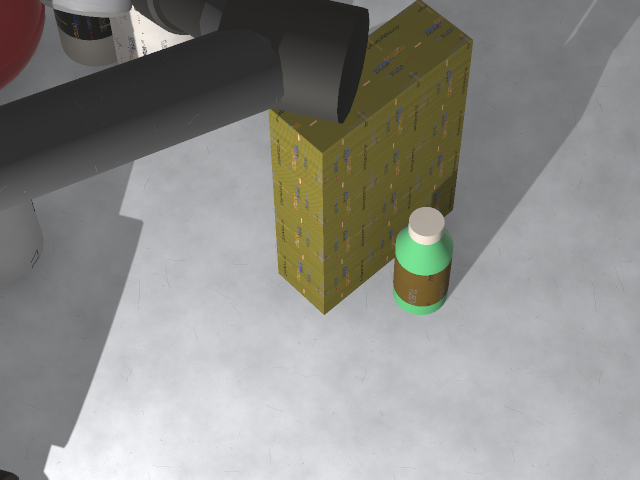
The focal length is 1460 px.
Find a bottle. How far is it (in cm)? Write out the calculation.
Location: (422, 263)
Edge pixels: (395, 257), (450, 264)
Span in the image = √((450 - 395)² + (264 - 257)²) = 55 px
Real span ≈ 4.7 cm
Distance from the camera = focal length · real span / span in the image = 1460 · 4.7 / 55 = 124.8 cm
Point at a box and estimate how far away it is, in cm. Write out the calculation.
Location: (371, 158)
Edge pixels: (276, 228), (469, 71)
Span in the image = √((469 - 276)² + (228 - 71)²) = 249 px
Real span ≈ 21.5 cm
Distance from the camera = focal length · real span / span in the image = 1460 · 21.5 / 249 = 126.1 cm
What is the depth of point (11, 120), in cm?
76.9
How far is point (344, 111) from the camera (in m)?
0.864
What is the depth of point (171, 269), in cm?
134.2
